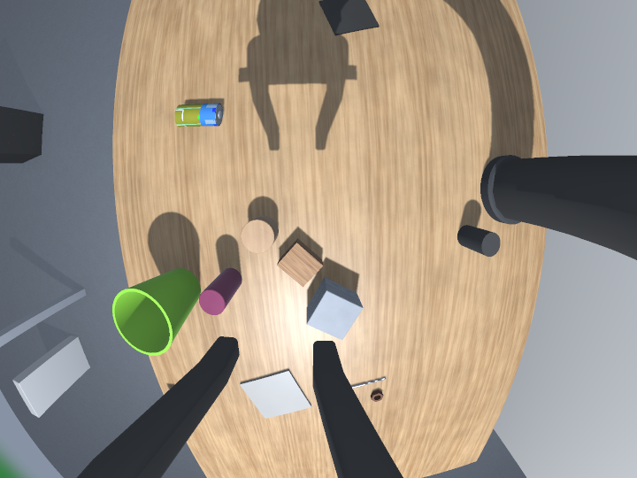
### The gripper must shift which way to line up with the cup at (148,317), left or right?
A: right
B: left
B: left

### The gripper must shift which way to line up with the cylinder at (259,234), left or right?
A: left
B: right
A: left

### The gripper must shift which way to line up with the block at (333,309), left or right?
A: right
B: left
A: right

### The gripper must shift which way to line up with the surface at (525,316), left or right?
A: right
B: left
A: right

### The gripper must shift which way to line up with the cylinder at (220,291), left or right?
A: right
B: left
B: left

### The gripper must shift which way to line up with the cylinder at (479,240), left or right?
A: right
B: left
A: right

